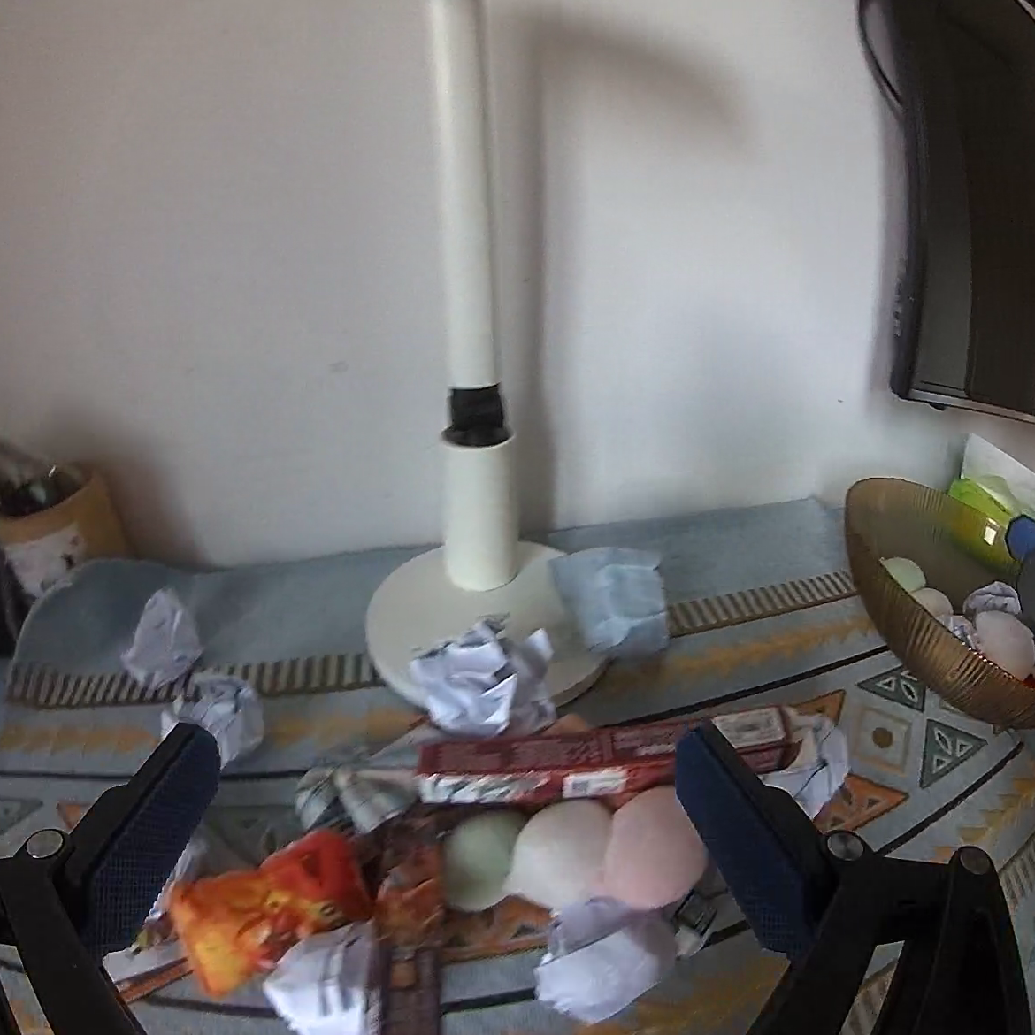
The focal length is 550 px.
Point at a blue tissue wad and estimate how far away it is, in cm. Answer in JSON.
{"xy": [613, 596], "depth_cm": 29.1}
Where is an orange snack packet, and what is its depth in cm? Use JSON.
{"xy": [272, 910], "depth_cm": 18.0}
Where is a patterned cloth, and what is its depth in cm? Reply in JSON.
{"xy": [892, 733], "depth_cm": 24.2}
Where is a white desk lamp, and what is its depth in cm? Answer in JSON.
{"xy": [476, 530], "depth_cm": 35.0}
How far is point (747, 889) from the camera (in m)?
0.07
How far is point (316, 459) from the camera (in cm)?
39.2
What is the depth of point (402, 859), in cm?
19.5
